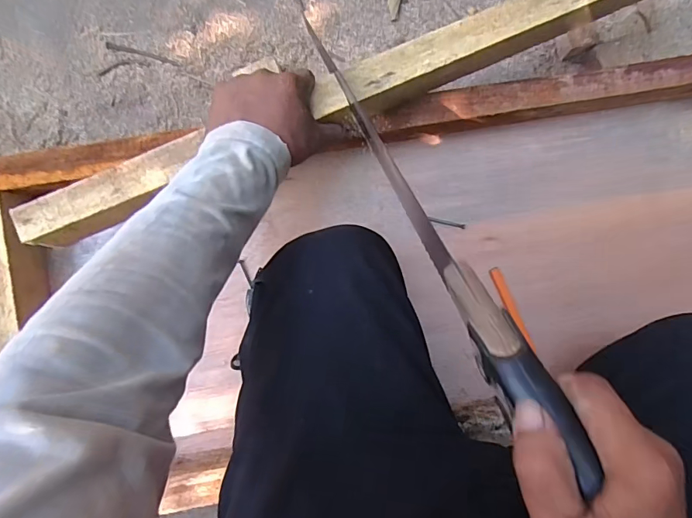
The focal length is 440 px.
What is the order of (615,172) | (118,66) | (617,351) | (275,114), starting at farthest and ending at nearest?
(118,66) > (615,172) > (617,351) > (275,114)

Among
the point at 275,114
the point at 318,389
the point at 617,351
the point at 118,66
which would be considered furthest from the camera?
the point at 118,66

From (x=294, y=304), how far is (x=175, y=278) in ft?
0.386

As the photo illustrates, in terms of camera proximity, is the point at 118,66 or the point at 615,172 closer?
the point at 615,172

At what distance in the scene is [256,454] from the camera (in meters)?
0.343

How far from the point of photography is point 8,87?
58.9 cm

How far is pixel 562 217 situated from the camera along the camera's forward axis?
0.542m

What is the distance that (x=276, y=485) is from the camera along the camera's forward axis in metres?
0.325

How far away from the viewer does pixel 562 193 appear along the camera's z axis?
1.776 feet

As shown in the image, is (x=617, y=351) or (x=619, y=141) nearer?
(x=617, y=351)

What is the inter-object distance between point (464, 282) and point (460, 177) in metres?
0.309

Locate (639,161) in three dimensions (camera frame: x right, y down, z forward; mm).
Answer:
(370, -123, 531)

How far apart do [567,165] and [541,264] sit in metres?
0.130

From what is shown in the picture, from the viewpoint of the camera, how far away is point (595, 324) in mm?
519

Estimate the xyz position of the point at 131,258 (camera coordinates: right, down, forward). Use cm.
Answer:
(-12.8, -0.1, 27.0)

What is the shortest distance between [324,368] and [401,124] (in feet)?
0.940

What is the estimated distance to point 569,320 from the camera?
531 millimetres

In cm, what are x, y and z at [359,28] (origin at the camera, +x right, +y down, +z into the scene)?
(2.1, -31.8, 59.4)

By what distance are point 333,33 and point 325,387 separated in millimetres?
478

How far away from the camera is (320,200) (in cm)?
54.5

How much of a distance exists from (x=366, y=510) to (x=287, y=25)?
577mm

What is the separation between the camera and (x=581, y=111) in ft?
1.762

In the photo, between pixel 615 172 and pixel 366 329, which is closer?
pixel 366 329
